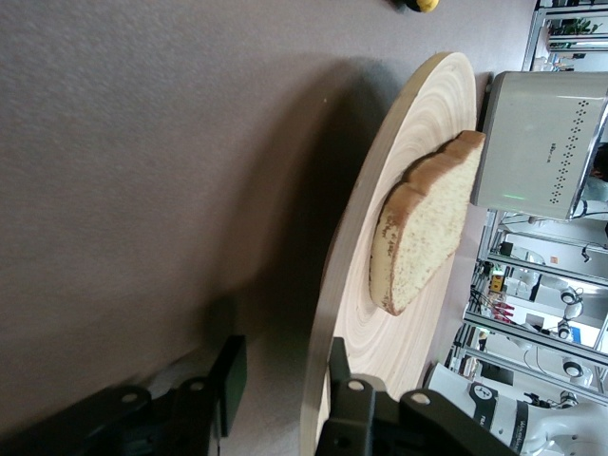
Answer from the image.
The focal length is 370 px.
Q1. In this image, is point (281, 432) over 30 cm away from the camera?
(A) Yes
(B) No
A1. B

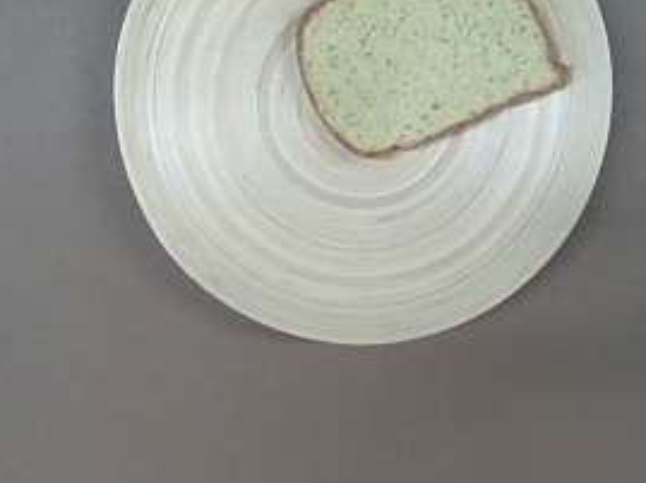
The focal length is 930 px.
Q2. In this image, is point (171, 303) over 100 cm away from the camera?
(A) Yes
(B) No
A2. B

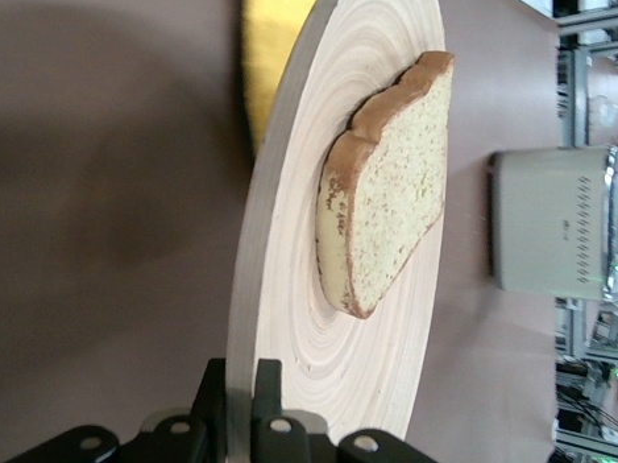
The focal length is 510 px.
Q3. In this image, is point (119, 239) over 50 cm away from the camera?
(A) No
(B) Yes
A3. A

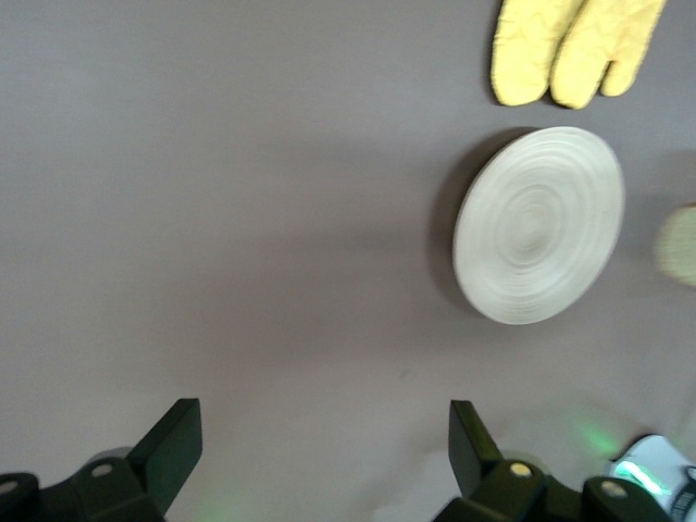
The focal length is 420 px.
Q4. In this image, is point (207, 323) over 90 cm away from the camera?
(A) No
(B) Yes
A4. A

